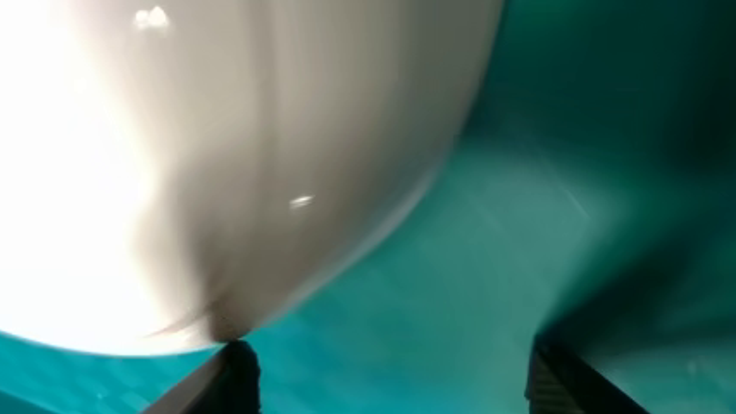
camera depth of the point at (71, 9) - 3.1in.
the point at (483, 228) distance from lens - 3.4in.
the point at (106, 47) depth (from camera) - 3.2in.
